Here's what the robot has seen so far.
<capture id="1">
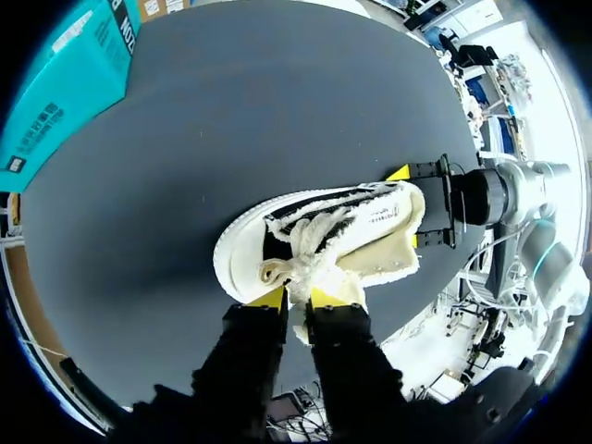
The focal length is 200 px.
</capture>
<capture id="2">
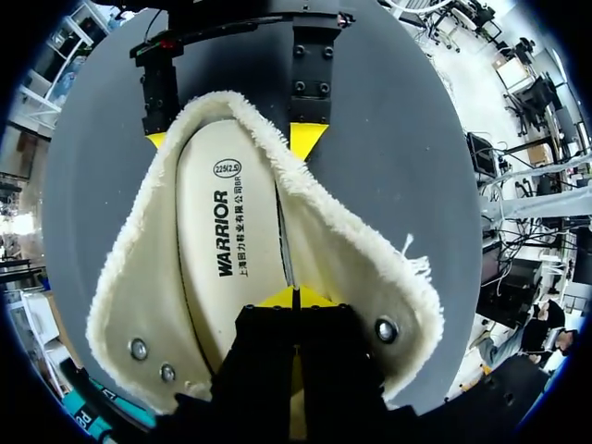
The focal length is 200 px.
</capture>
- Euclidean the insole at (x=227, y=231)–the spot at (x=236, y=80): 5 in
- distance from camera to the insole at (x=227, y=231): 4 in
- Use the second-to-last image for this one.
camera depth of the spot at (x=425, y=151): 12 in
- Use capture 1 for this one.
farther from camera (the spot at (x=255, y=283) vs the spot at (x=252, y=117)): the spot at (x=252, y=117)
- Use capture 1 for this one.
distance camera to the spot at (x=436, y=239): 9 in
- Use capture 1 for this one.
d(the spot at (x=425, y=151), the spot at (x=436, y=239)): 7 in
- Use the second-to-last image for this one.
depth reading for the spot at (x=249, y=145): 8 in
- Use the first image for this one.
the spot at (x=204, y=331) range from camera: 7 in
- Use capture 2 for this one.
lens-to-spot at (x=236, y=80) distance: 5 in
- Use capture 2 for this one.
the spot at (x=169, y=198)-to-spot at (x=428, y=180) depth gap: 2 in
